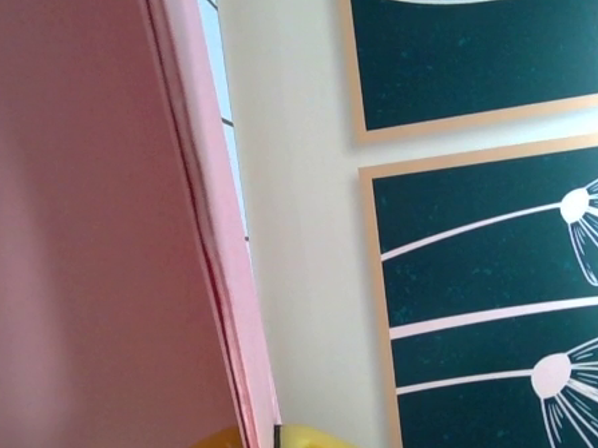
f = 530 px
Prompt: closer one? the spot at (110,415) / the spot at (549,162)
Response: spot at (110,415)

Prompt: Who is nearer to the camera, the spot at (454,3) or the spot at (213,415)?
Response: spot at (213,415)

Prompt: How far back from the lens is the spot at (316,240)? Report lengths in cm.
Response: 49.8

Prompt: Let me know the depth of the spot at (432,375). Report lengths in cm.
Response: 48.8

